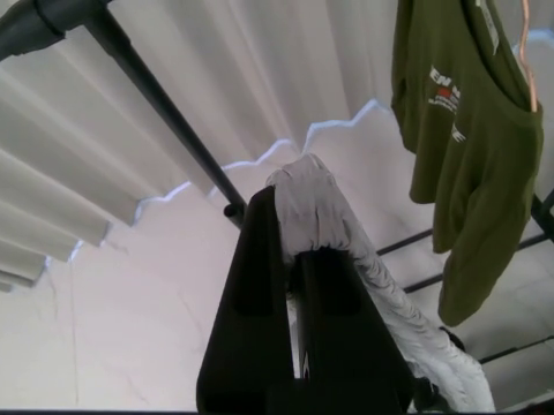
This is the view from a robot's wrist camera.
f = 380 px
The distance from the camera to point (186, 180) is 1.54 meters.
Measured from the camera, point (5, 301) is 1.61 meters away.
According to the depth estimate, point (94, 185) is 1.34 meters from the camera.
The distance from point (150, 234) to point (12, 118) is 0.70 meters.
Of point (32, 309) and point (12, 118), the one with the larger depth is point (32, 309).
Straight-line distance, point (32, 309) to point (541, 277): 1.89 meters.
